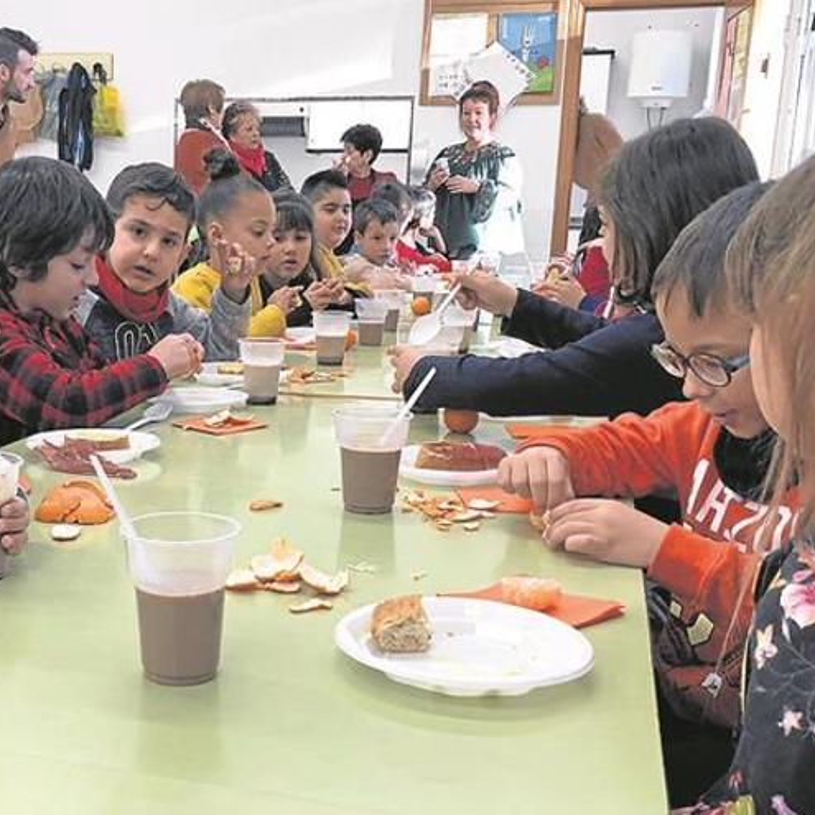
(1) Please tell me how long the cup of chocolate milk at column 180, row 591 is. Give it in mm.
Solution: 117 mm
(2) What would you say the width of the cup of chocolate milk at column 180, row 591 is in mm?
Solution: 61 mm
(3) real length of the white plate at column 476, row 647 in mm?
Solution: 184 mm
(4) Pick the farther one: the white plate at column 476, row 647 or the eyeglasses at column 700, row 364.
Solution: the eyeglasses
